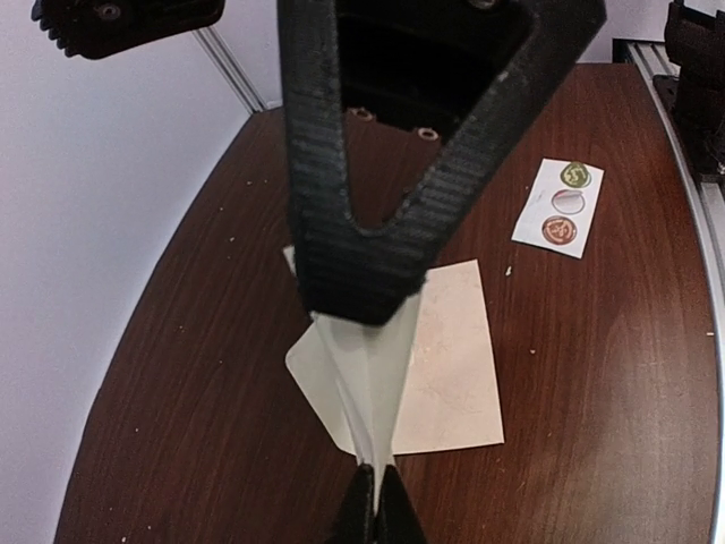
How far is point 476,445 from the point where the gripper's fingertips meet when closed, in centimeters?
18.5

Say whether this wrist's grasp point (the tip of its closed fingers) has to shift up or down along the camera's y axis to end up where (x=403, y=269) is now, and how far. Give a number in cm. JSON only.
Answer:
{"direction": "up", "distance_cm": 5.5}

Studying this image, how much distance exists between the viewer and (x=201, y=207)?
578mm

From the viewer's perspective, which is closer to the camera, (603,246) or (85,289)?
(603,246)

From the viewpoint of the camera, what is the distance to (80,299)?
452 mm

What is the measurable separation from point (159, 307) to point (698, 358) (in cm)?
61.4

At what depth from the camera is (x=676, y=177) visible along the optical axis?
0.29m

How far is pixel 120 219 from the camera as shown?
50.8 centimetres

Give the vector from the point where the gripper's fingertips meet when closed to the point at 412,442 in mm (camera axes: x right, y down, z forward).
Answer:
(29, 66, 175)

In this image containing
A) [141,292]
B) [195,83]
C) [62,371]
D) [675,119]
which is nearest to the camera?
[675,119]

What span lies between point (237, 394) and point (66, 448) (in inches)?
13.91

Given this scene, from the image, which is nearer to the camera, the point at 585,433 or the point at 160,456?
the point at 585,433

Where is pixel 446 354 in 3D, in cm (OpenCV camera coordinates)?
(5.9, 5.7, 29.8)

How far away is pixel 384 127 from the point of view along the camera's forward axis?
49.9 centimetres

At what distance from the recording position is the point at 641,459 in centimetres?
19.9

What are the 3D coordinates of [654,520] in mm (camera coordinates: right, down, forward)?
(188, 159, 172)

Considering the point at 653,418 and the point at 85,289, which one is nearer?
the point at 653,418

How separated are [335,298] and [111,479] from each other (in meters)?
0.50

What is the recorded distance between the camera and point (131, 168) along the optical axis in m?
0.52

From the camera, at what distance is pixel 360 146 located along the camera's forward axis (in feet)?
1.61

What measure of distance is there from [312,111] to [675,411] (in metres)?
0.30

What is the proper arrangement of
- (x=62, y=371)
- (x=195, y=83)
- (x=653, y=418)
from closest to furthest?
(x=653, y=418) → (x=62, y=371) → (x=195, y=83)

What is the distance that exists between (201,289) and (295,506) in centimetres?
30.4

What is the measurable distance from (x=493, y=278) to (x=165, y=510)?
401 mm

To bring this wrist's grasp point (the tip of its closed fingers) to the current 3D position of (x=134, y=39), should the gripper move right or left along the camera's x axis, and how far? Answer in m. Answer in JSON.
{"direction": "left", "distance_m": 0.076}

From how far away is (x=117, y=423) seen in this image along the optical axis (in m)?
0.40

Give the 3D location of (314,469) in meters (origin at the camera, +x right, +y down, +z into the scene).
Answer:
(-0.048, 0.153, 0.286)
